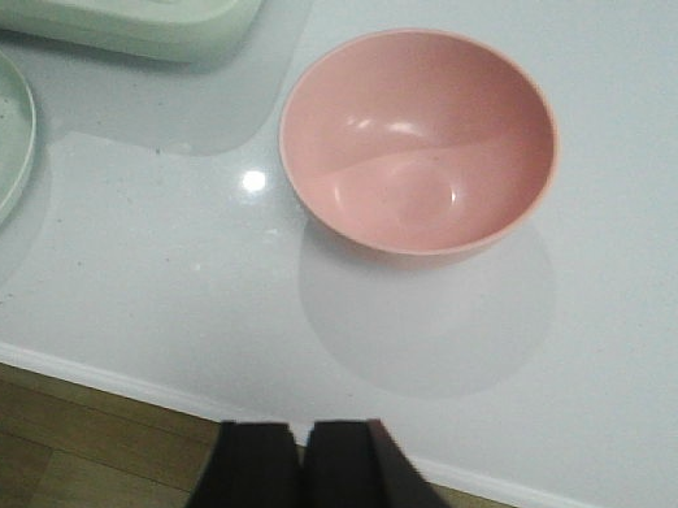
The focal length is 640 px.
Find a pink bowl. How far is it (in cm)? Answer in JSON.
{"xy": [418, 137], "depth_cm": 36.9}
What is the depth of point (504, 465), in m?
0.31
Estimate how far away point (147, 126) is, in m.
0.39
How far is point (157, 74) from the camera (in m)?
0.41
